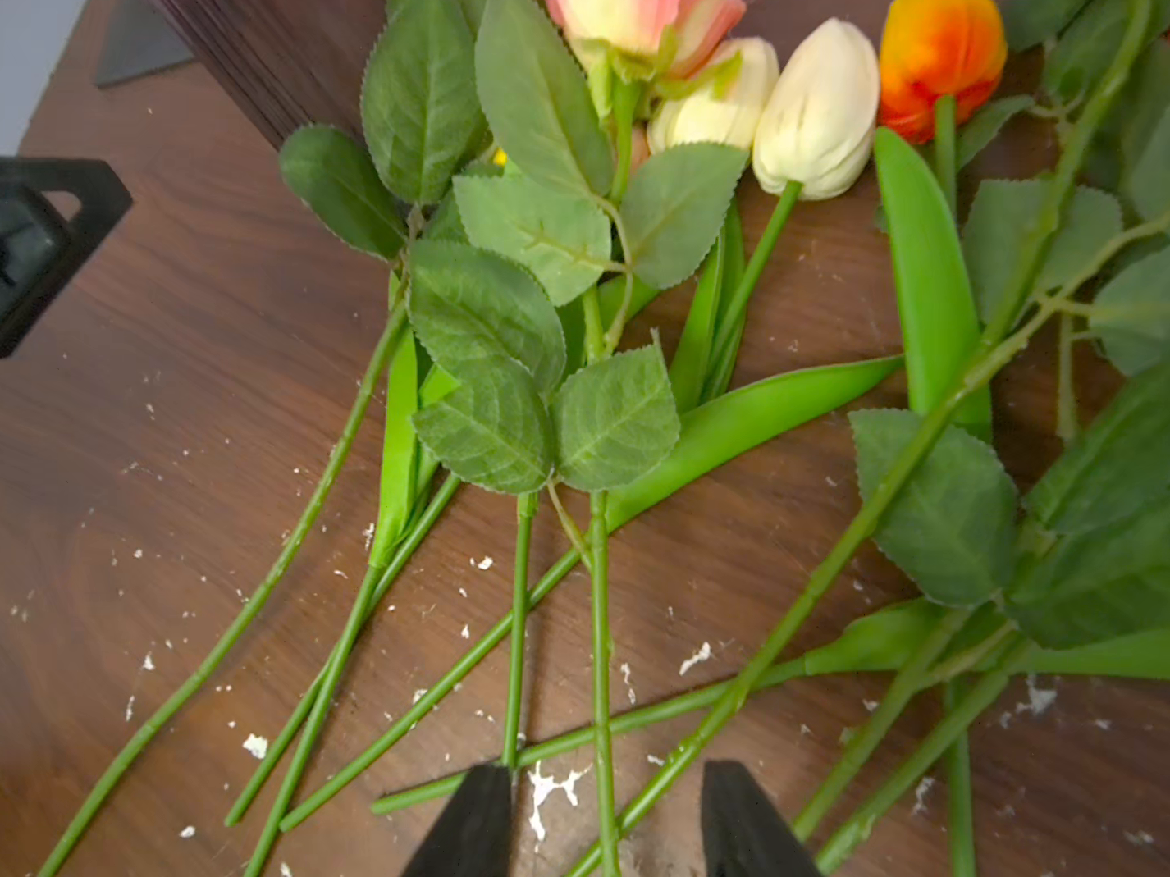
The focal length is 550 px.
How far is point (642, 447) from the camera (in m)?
0.15
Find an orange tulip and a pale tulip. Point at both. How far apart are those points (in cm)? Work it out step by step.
Orange tulip: pixel (942, 51), depth ≈ 15.3 cm
Pale tulip: pixel (815, 125), depth ≈ 16.4 cm
Gap across the image ≈ 3.3 cm
Depth gap = 16.4 − 15.3 = 1.1 cm
Total distance = √(gap across the image² + depth gap²) = √(3.3² + 1.1²) = 3.5 cm
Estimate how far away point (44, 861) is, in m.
0.26
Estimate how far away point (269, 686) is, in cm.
23.5
